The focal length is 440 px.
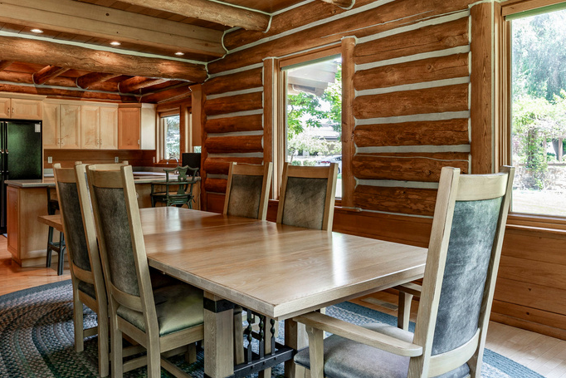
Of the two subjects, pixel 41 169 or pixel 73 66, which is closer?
pixel 73 66

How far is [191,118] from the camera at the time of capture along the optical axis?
7.97m

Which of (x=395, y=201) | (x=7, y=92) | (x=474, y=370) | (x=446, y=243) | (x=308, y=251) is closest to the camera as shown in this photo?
(x=446, y=243)

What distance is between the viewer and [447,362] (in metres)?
1.44

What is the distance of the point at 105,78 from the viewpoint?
7537mm

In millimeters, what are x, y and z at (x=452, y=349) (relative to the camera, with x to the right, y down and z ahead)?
(529, 501, 1463)

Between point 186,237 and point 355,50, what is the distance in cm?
263

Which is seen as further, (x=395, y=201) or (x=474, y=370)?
(x=395, y=201)

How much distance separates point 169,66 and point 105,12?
126 centimetres

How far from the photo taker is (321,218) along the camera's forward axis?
283 centimetres

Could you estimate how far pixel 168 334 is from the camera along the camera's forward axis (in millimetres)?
2024

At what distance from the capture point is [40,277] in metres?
4.41

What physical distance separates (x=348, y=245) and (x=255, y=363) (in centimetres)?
74

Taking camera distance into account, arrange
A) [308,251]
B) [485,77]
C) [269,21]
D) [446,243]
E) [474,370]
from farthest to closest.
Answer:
[269,21], [485,77], [308,251], [474,370], [446,243]

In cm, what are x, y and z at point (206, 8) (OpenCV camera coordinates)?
(-80, -187, 446)

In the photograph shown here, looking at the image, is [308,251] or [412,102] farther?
[412,102]

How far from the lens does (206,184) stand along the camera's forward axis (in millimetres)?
6233

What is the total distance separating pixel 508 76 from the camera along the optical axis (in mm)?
3295

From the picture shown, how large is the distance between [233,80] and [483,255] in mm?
4647

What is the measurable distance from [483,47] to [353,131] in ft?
4.40

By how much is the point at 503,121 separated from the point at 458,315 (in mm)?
2340

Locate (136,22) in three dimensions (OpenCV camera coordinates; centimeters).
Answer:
(-169, -192, 492)

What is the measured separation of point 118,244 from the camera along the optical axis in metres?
2.04
